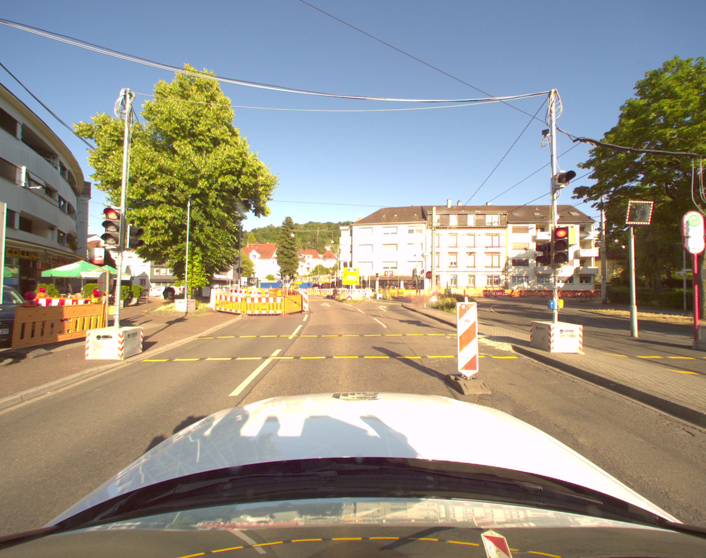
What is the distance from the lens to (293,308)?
15.9 metres

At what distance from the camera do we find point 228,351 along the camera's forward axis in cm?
670

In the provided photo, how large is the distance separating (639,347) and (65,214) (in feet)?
117

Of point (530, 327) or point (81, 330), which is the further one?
point (81, 330)

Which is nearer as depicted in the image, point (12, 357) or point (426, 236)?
point (12, 357)

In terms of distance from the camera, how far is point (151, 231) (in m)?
14.2

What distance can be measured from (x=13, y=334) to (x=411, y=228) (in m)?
46.6

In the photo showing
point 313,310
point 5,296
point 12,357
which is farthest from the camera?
point 313,310

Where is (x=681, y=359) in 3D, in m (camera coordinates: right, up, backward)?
(7.35, -1.78, -6.36)

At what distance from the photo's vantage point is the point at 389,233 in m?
49.2

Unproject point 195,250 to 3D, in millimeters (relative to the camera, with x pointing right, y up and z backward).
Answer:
(-9234, 1636, -16681)

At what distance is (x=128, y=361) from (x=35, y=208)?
21.0 m

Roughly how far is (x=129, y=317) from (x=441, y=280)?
42.5 meters

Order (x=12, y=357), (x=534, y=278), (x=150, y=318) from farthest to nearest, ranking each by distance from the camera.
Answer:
(x=534, y=278) > (x=150, y=318) > (x=12, y=357)

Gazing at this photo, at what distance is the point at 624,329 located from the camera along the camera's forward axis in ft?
36.7

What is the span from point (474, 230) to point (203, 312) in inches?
1730

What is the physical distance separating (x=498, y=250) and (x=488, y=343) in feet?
147

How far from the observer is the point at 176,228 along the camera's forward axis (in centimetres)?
1591

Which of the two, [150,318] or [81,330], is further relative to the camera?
[150,318]

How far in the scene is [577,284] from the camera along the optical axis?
46.2 metres

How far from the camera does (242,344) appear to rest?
302 inches

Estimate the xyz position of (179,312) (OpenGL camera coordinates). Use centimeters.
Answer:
(-868, -168, -1411)

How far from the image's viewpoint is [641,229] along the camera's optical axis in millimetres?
25307
